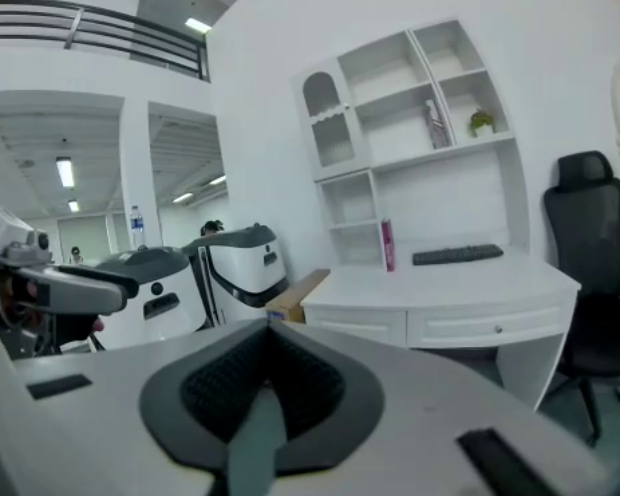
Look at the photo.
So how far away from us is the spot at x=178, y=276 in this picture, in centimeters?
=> approx. 79.9 centimeters
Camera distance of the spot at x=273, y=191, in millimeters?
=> approx. 1629 millimeters
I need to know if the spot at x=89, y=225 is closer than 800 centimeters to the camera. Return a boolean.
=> true
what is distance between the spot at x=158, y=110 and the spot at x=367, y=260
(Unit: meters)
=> approx. 2.296 meters
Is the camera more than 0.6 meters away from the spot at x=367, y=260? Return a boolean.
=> true
